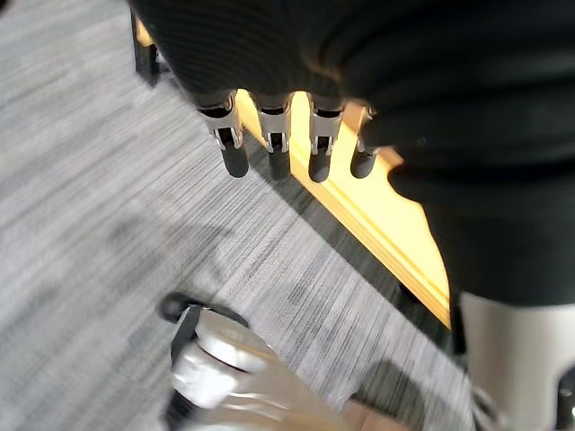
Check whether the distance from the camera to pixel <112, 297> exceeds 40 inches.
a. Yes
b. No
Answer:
b. No
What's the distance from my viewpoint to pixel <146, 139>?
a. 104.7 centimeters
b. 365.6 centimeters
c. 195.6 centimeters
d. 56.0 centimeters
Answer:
d. 56.0 centimeters
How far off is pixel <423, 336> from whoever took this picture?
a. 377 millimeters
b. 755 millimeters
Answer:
b. 755 millimeters
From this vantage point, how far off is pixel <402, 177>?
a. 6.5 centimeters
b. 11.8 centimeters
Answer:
a. 6.5 centimeters
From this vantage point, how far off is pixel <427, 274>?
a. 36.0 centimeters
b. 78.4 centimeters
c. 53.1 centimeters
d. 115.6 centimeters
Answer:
c. 53.1 centimeters
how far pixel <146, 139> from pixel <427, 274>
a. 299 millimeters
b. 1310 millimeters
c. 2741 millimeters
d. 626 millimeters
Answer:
d. 626 millimeters
